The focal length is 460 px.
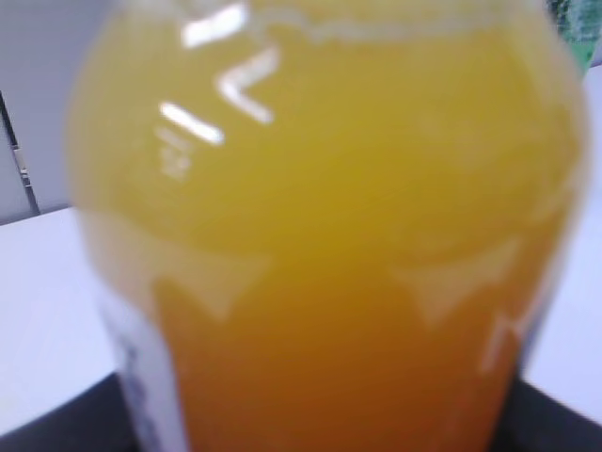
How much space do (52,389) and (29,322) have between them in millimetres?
44

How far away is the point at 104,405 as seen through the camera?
0.073 metres

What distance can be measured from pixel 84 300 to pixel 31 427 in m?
0.164

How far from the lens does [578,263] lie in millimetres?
231

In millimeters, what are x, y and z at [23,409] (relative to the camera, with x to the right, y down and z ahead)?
(-102, 72, 169)

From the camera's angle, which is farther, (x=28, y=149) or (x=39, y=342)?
(x=28, y=149)

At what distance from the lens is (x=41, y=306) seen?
0.706 ft

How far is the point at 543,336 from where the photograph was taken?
0.631 feet

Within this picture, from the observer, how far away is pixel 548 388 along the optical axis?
6.72 inches

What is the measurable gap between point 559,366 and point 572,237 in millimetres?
95

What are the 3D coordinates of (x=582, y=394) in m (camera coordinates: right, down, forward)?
(0.101, 0.066, 0.169)

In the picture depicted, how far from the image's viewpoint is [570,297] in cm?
21.1

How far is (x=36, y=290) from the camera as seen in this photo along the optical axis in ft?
0.738

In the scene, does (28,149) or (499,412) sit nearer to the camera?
(499,412)

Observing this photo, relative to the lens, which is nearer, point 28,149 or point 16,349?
point 16,349

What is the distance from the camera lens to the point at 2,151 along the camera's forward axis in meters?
0.253

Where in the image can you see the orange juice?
[329,236]
